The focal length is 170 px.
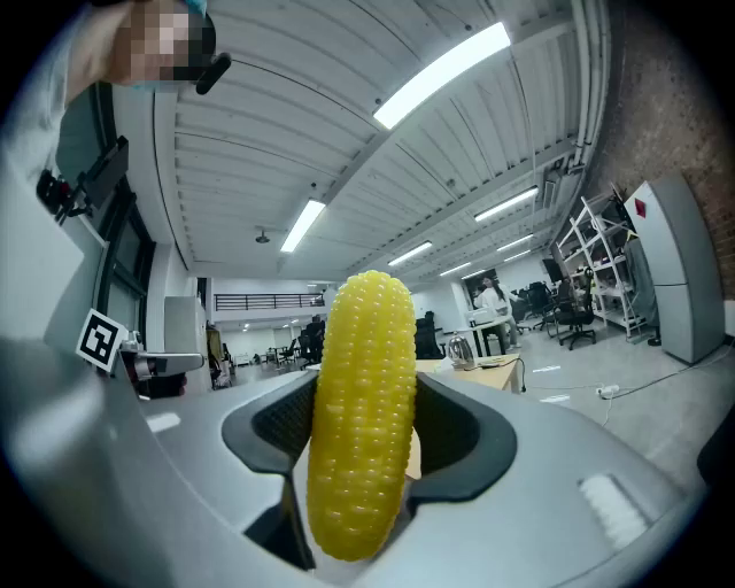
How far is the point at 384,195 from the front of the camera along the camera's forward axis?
2321 mm

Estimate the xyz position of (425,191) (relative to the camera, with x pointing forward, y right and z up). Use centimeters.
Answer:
(233.7, 87.5, 142.5)

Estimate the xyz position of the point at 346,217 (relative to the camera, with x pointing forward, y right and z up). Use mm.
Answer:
(2640, -333, 1093)

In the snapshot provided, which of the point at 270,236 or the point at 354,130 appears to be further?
the point at 270,236

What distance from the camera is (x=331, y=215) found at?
2509mm

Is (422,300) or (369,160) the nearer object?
(369,160)

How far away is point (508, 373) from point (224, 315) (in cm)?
689.3

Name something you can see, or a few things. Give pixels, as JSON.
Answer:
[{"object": "yellow corn cob", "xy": [358, 412]}]

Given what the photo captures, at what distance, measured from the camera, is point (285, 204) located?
2055 mm

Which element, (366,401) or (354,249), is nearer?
(366,401)

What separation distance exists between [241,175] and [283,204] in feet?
2.20

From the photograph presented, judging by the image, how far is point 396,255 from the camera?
13.902 ft

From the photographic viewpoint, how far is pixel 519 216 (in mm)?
3125

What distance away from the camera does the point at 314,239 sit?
9.923 feet

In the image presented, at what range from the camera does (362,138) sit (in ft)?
4.62

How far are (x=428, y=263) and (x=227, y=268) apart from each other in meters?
5.02

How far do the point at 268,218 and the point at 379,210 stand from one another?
1.70 metres

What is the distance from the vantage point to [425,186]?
7.361 ft
